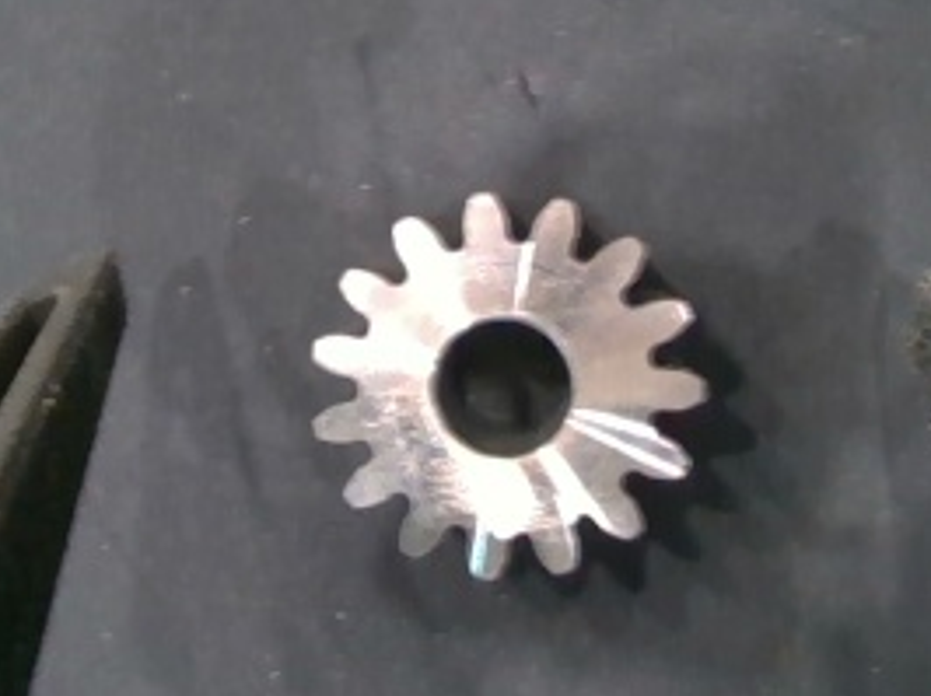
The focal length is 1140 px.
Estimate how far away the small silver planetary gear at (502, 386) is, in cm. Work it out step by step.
Actual size ≈ 3.7 cm
Opposite edges: (358, 386), (705, 386)
Size in pixels = 705 - 358 = 347 px
Depth = focal length * actual size / size in pixels = 1140 * 3.7 / 347 = 12.2 cm
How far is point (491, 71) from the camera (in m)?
0.143
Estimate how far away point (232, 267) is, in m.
0.149
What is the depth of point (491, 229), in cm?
12.2
